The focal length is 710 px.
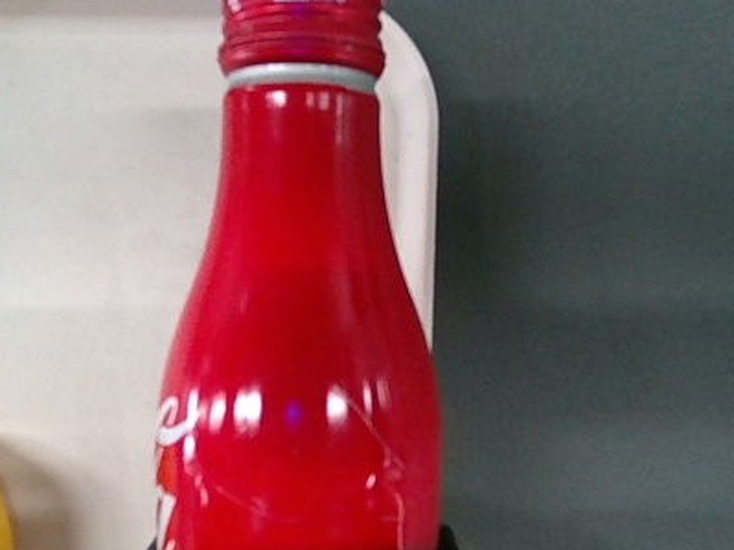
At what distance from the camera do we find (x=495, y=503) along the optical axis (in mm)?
196

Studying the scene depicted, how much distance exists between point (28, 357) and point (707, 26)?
208 millimetres

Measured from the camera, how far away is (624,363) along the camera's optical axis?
0.20 m

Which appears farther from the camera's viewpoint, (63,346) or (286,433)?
(63,346)

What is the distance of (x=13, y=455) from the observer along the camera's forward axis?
7.59 inches

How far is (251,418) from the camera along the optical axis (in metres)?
0.10

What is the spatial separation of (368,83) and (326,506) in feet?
0.21

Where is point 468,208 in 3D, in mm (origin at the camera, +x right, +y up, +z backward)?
(28, 18, -197)

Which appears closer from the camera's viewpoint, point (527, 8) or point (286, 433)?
point (286, 433)

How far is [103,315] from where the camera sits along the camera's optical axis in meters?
0.19

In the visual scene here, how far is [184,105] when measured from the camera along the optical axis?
19.5 cm

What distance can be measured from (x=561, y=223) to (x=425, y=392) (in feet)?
0.33

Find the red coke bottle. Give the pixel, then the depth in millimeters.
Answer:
(297, 407), 101 millimeters

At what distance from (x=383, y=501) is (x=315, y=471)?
12 mm

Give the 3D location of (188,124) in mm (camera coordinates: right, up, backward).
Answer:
(-49, 41, -195)

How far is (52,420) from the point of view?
19.3cm

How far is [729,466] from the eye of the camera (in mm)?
198
